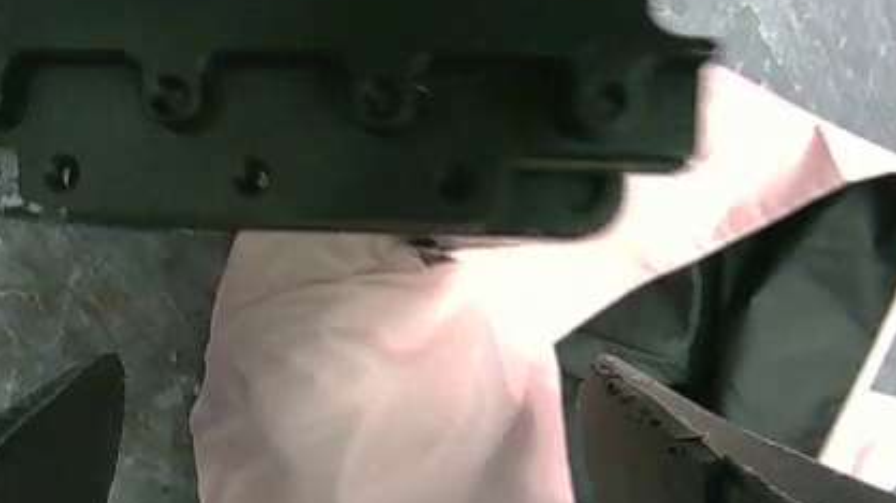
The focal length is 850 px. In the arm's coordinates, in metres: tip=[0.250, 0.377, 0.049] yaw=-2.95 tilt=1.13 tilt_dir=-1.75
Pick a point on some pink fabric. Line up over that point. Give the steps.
Pink fabric: at (377, 415)
Going straight down, the gripper lands at: (349, 377)
Offset right in the image ≈ -0.005 m (measured in the arm's xy plane; from this camera angle, the point appears right of the landing spot)
Offset up in the image ≈ -0.006 m
Image right, in the arm's axes = (cos(yaw), sin(yaw)) = (cos(-2.95), sin(-2.95)) = (-0.982, -0.190)
Image up, in the arm's axes = (-sin(yaw), cos(yaw)) = (0.190, -0.982)
Move = offset right × image right + offset up × image up = -0.005 × (-0.982, -0.190) + (-0.006) × (0.190, -0.982) = (0.004, 0.007) m
Target = tip + move = (0.250, 0.377) + (0.004, 0.007) = (0.254, 0.384) m
Length of the move = √(0.004² + 0.007²) = 0.008 m
Lined up already (within 0.02 m)? 0.008 < 0.02, so yes
